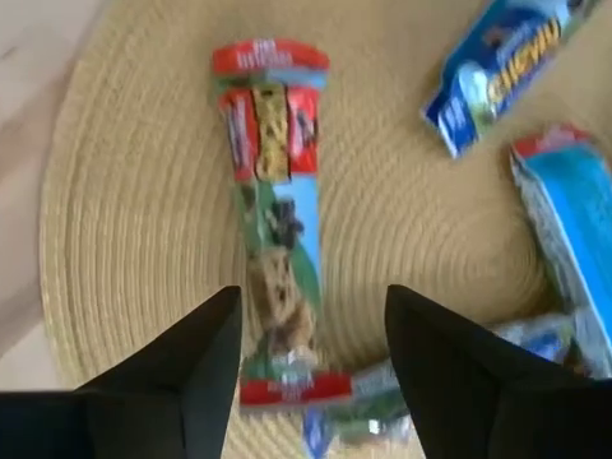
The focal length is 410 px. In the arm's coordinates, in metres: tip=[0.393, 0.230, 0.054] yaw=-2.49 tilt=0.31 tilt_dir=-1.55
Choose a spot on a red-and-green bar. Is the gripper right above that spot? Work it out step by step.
Red-and-green bar: at (274, 218)
Where the gripper would land: (288, 274)
Offset right in the picture ≈ -0.005 m
Offset up in the picture ≈ 0.019 m
Picture right, in the arm's axes = (cos(yaw), sin(yaw)) = (cos(-2.49), sin(-2.49)) = (-0.795, -0.606)
Picture up, in the arm's axes = (-sin(yaw), cos(yaw)) = (0.606, -0.795)
Move = offset right × picture right + offset up × picture up = -0.005 × (-0.795, -0.606) + 0.019 × (0.606, -0.795) = (0.015, -0.012) m
Target = tip + move = (0.393, 0.230) + (0.015, -0.012) = (0.408, 0.218) m
Distance to move = √(0.015² + (-0.012)²) = 0.019 m
Lined up (within 0.02 m)? 0.019 < 0.02, so yes
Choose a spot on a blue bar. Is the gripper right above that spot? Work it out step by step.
Blue bar: at (499, 70)
Where the gripper would land: (288, 274)
Offset right in the picture ≈ 0.076 m
Offset up in the picture ≈ 0.070 m
Picture right, in the arm's axes = (cos(yaw), sin(yaw)) = (cos(-2.49), sin(-2.49)) = (-0.795, -0.606)
Picture up, in the arm's axes = (-sin(yaw), cos(yaw)) = (0.606, -0.795)
Move = offset right × picture right + offset up × picture up = 0.076 × (-0.795, -0.606) + 0.070 × (0.606, -0.795) = (-0.018, -0.102) m
Target = tip + move = (0.393, 0.230) + (-0.018, -0.102) = (0.375, 0.128) m
Distance to move = √((-0.018)² + (-0.102)²) = 0.104 m
Lined up (within 0.02 m)? 0.104 ≥ 0.02, so no
